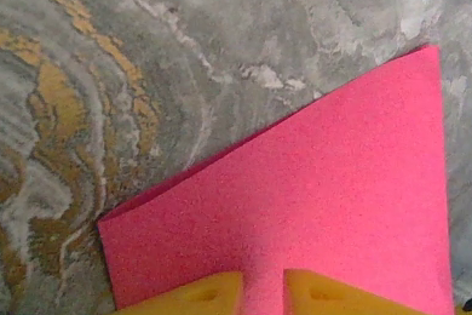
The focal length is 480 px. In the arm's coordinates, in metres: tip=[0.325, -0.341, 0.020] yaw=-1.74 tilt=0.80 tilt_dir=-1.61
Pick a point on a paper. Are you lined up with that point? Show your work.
Paper: pixel (346, 178)
Where the gripper would land if lowered straight down: (250, 290)
Offset right in the image ≈ 0.031 m
Offset up in the image ≈ 0.013 m
Image right, in the arm's axes = (cos(yaw), sin(yaw)) = (cos(-1.74), sin(-1.74)) = (-0.168, -0.986)
Image up, in the arm's axes = (-sin(yaw), cos(yaw)) = (0.986, -0.168)
Move = offset right × image right + offset up × image up = 0.031 × (-0.168, -0.986) + 0.013 × (0.986, -0.168) = (0.008, -0.033) m
Target = tip + move = (0.325, -0.341) + (0.008, -0.033) = (0.333, -0.374) m
Length of the move = √(0.008² + (-0.033)²) = 0.034 m
Lined up (within 0.02 m)? 0.034 ≥ 0.02, so no
